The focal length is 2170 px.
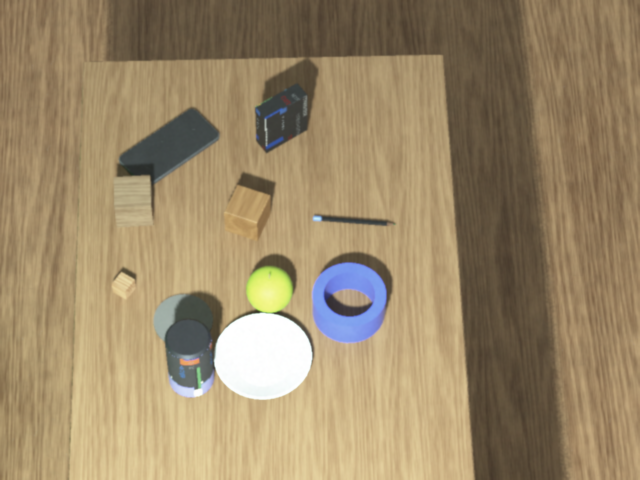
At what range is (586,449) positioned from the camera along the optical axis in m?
3.794

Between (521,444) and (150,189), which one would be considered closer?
(150,189)

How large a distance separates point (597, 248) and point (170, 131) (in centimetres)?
99.9

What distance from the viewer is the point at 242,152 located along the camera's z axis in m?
3.365

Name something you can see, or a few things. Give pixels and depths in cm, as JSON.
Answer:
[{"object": "can", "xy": [189, 357], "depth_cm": 303.7}, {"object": "box", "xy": [281, 118], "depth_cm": 331.2}]

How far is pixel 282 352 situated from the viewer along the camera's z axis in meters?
3.174

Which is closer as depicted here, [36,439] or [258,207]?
[258,207]

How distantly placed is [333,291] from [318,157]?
0.245m

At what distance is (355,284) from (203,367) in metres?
0.288

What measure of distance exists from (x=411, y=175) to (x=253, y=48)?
0.987 meters

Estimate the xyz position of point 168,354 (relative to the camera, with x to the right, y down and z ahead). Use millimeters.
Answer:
(-214, 161, 3055)

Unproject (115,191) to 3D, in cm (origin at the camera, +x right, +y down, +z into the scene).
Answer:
(-30.8, -7.3, 326.0)

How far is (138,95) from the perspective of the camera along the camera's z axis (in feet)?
11.226

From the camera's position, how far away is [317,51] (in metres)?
4.249

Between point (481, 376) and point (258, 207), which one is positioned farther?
point (481, 376)

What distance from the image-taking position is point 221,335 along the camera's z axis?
3.167 m

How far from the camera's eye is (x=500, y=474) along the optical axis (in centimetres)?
376.8

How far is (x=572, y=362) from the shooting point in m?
3.885
